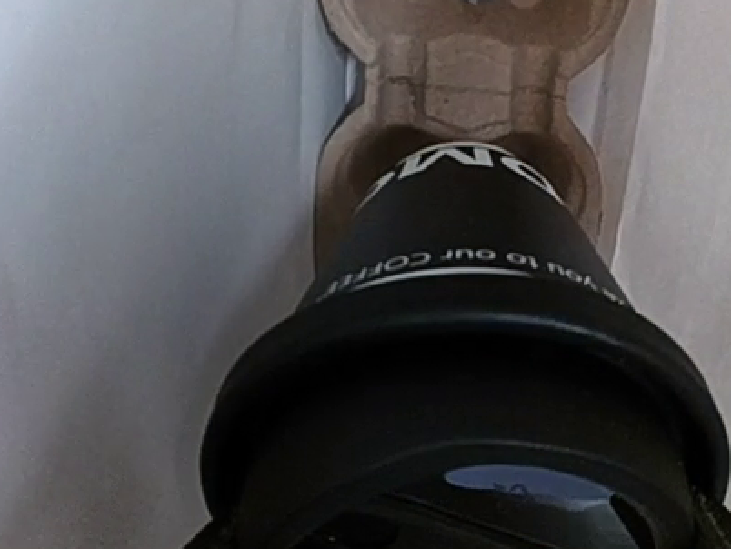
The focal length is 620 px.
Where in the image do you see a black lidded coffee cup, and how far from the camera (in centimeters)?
[462,322], 7.9 centimeters

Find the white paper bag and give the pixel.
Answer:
[71, 140]

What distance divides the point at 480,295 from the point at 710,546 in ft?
0.168

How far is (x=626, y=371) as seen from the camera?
7.9 cm

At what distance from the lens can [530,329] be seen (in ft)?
0.254

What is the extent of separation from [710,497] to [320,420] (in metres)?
0.063

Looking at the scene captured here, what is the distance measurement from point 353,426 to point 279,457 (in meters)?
0.013

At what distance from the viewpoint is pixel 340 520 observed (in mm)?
85

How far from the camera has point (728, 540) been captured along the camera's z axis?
71 millimetres

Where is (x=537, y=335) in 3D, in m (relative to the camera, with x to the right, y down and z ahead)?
(0.022, 0.008, 0.077)

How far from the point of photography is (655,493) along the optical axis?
70mm

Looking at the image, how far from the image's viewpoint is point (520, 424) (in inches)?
2.73

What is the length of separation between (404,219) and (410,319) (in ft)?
0.133

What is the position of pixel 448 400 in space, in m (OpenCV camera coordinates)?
(0.010, 0.015, 0.073)

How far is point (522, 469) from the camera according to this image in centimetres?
7.3

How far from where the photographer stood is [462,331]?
79mm
